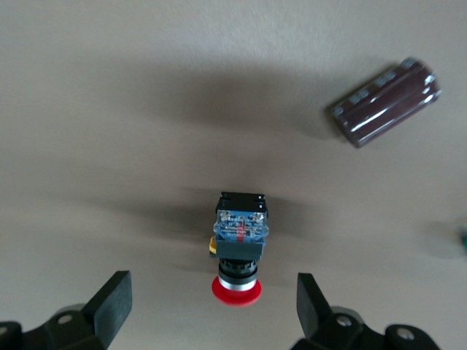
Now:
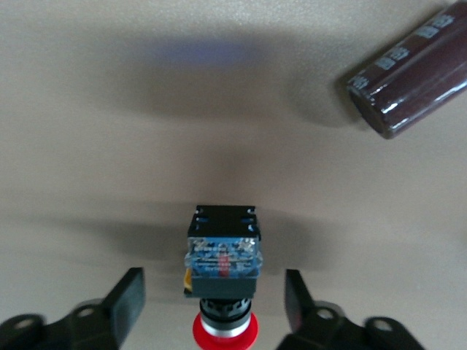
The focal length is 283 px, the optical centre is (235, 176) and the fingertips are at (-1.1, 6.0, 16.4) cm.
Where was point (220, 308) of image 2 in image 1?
[235, 267]
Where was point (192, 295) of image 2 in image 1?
[215, 256]
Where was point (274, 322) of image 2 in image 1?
[272, 291]
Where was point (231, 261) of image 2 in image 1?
[246, 230]
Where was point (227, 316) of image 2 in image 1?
[240, 273]
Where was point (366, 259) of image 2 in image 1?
[347, 239]
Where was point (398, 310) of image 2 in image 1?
[372, 284]
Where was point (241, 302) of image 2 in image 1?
[250, 264]
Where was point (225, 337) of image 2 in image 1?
[237, 291]
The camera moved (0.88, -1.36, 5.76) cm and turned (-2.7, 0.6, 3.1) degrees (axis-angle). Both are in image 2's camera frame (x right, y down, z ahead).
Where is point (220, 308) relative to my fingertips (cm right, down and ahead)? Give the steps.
Match in image 1: (235, 267)
Lens distortion: small
Without the rotation = (235, 267) rotated by (2.7, -0.6, -3.1) degrees = (237, 252)
Disparity in y = 252 − 308 = -56 px
Pixels from centre = 252 − 176 = 76 px
Depth = (focal length × move down − pixels from centre × move ahead) ÷ disparity = (283 × (-1.36) − 76 × 5.76) ÷ (-56) = (-384.88 − 437.76) ÷ (-56) = -822.64 ÷ (-56) = 14.7 cm
Right of the camera = (x − centre x) × depth ÷ focal length = (220 − 235) × 14.7 ÷ 283 = -0.8 cm
Down from the camera = (y − centre y) × depth ÷ focal length = (308 − 176) × 14.7 ÷ 283 = 6.9 cm
Offset = (right, down, depth) − fingertips = (-0.8, 6.9, 14.7) − (-1.1, 6.0, 16.4) = (0.3, 0.9, -1.7) cm
Between the fingers? yes
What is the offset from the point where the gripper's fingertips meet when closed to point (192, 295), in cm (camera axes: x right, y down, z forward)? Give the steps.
Match in image 1: (215, 256)
Lens distortion: small
Without the rotation = (215, 256) rotated by (2.7, -0.6, -3.1) degrees = (216, 243)
Disparity in y = 243 − 295 = -52 px
Pixels from centre = 243 − 176 = 67 px
Depth = (focal length × move down − pixels from centre × move ahead) ÷ disparity = (283 × (-1.36) − 67 × 5.76) ÷ (-52) = (-384.88 − 385.92) ÷ (-52) = -770.8 ÷ (-52) = 14.8 cm
Right of the camera = (x − centre x) × depth ÷ focal length = (192 − 235) × 14.8 ÷ 283 = -2.2 cm
Down from the camera = (y − centre y) × depth ÷ focal length = (295 − 176) × 14.8 ÷ 283 = 6.2 cm
Offset = (right, down, depth) − fingertips = (-2.2, 6.2, 14.8) − (-1.1, 6.0, 16.4) = (-1.1, 0.2, -1.6) cm
Between the fingers? yes
